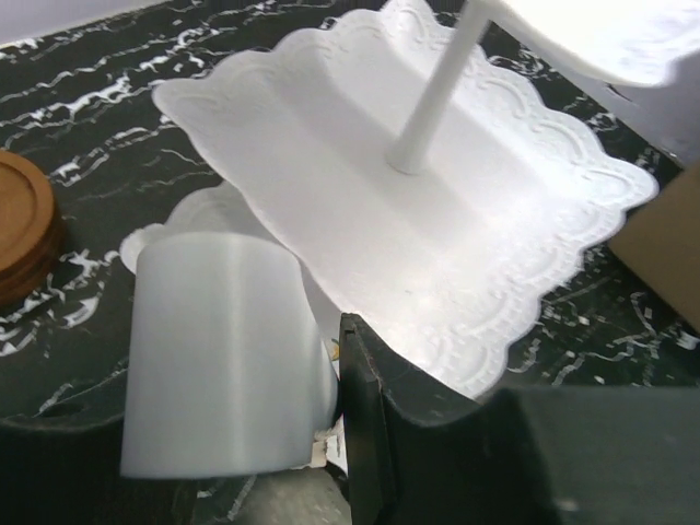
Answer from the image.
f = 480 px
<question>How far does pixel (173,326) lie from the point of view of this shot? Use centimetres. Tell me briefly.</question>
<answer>Pixel (173,326) has a depth from the camera of 7.2 centimetres.</answer>
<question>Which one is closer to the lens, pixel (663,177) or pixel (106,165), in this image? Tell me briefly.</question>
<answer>In the depth comparison of pixel (663,177) and pixel (106,165), the closer one is pixel (106,165).</answer>
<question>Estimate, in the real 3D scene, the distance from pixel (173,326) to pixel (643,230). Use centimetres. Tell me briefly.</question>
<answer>Measured point to point, pixel (173,326) and pixel (643,230) are 42.1 centimetres apart.</answer>
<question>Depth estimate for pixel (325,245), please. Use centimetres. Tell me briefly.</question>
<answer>The distance from the camera to pixel (325,245) is 20.6 centimetres.</answer>
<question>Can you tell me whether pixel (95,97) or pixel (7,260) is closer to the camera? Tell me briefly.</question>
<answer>Weighing pixel (95,97) against pixel (7,260) for camera distance, the nearer is pixel (7,260).</answer>
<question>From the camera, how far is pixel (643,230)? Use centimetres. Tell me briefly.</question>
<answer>Pixel (643,230) lies at roughly 40.0 centimetres from the camera.</answer>
